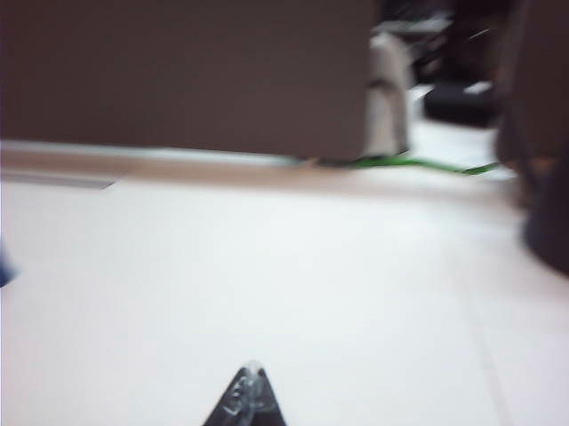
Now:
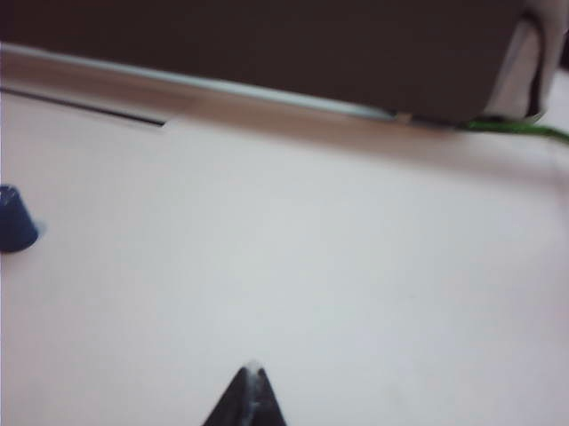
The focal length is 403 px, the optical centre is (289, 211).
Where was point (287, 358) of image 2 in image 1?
[236, 329]
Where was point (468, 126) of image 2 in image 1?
[359, 164]
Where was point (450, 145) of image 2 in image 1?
[346, 178]
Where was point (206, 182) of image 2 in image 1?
[154, 223]
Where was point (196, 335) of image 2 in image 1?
[161, 326]
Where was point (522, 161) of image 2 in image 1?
[398, 184]
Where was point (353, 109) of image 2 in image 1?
[270, 160]
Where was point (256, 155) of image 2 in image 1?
[194, 200]
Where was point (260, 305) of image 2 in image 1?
[210, 300]
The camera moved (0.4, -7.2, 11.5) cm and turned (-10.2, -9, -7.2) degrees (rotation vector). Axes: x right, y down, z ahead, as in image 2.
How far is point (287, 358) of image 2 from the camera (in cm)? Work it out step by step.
In image 1: (236, 329)
Lens distortion: small
Corrected for the turn = (236, 329) rotated by (10.2, 9, 7.2) degrees = (291, 250)
Disparity in y = 250 - 358 = -108 px
Pixels from centre = 250 - 211 = 39 px
Depth = (focal length * move down - pixels from centre * move ahead) / disparity = (403 * (-7.2) - 39 * 11.5) / (-108) = (-2901.6 - 448.5) / (-108) = -3350.1 / (-108) = 31.0 cm
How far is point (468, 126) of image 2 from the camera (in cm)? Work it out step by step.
In image 1: (359, 164)
Lens distortion: small
Corrected for the turn = (359, 164) rotated by (10.2, 9, 7.2) degrees = (441, 100)
Disparity in x = 441 - 468 = -27 px
Pixels from centre = 441 - 289 = 152 px
Depth = (focal length * move right - pixels from centre * move ahead) / disparity = (403 * 0.4 - 152 * 11.5) / (-27) = (161.2 - 1748) / (-27) = -1586.8 / (-27) = 58.8 cm
